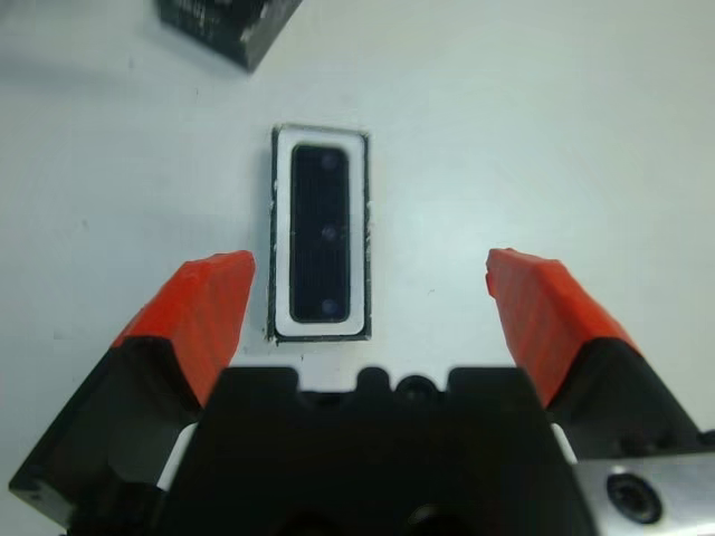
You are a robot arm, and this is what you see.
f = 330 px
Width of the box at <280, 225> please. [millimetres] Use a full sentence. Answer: The real-world width of the box at <280, 225> is close to 47 mm.
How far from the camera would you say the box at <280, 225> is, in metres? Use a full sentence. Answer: The z-distance from the camera to the box at <280, 225> is 0.161 m.
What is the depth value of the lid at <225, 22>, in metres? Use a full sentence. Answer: The lid at <225, 22> sits 0.159 m from the camera.
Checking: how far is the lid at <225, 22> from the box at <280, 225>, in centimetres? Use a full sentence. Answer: Between the lid at <225, 22> and the box at <280, 225>, the distance is 10.2 cm.
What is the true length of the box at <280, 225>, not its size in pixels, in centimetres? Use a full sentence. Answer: Tip to tip, the box at <280, 225> measures about 10.7 cm.
